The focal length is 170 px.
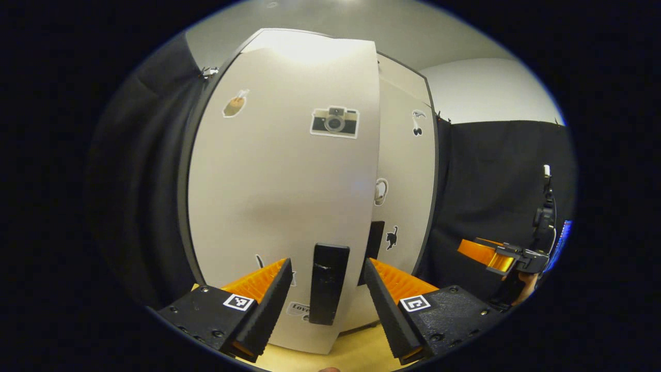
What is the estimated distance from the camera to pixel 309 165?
16.1 cm

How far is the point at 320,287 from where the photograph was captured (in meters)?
0.16

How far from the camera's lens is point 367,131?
0.17m

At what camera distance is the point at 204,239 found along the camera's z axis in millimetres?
144

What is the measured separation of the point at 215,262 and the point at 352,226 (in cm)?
17.6

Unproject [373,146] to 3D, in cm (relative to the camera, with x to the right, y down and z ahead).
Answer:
(4.5, -4.9, 16.6)

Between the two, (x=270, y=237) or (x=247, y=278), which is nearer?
(x=247, y=278)

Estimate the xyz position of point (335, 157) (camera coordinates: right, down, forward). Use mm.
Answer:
(5, -35, 163)

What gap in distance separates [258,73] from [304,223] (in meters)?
0.22

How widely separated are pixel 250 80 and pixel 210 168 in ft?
0.43

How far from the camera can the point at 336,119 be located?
163 millimetres

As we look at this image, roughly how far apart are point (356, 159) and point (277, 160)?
0.264ft

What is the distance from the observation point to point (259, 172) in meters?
0.15

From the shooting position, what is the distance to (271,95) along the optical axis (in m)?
0.15

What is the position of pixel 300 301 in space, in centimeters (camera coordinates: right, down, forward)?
(-3.9, 16.8, 16.5)

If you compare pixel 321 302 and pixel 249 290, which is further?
pixel 321 302

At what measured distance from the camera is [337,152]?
0.536 ft

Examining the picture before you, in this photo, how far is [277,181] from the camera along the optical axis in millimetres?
158

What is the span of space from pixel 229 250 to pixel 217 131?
153 millimetres

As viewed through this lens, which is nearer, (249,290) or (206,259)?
(249,290)

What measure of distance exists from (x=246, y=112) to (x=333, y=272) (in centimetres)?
22.5
